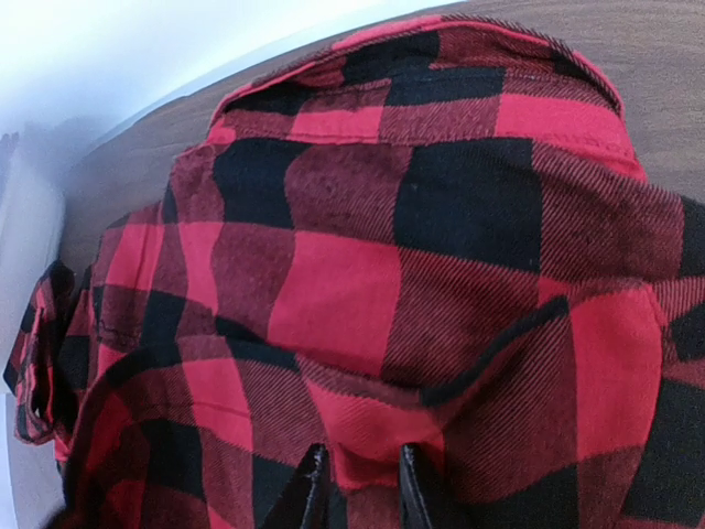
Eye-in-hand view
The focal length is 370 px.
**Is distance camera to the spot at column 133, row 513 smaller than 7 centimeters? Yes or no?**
No.

